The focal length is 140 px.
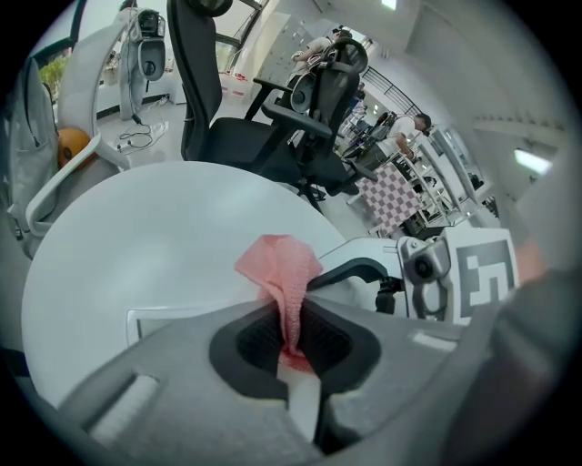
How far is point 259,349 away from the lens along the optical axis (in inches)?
2.75

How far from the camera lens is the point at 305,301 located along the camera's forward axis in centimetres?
9.5

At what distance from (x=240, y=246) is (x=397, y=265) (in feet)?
0.53

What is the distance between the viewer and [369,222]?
1716mm

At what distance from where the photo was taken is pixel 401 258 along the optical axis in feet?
0.34

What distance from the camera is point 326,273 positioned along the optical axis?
124 mm

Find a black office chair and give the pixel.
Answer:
(219, 92)

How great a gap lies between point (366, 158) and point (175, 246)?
7.416ft

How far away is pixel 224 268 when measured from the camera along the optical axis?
13.2cm

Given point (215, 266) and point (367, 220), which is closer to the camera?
point (215, 266)

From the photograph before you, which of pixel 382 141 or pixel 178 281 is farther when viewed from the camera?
pixel 382 141

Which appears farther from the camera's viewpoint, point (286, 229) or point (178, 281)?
point (286, 229)

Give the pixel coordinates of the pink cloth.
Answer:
[277, 265]

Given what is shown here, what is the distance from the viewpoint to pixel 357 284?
0.21 meters

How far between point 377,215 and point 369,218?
0.544 ft

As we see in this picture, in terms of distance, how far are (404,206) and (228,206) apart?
1.92m

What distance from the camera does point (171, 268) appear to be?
10.5 centimetres

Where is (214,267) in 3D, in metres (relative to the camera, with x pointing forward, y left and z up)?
(0.127, 0.078, -0.037)

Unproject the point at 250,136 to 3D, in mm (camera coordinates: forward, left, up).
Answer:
(629, 214, 501)
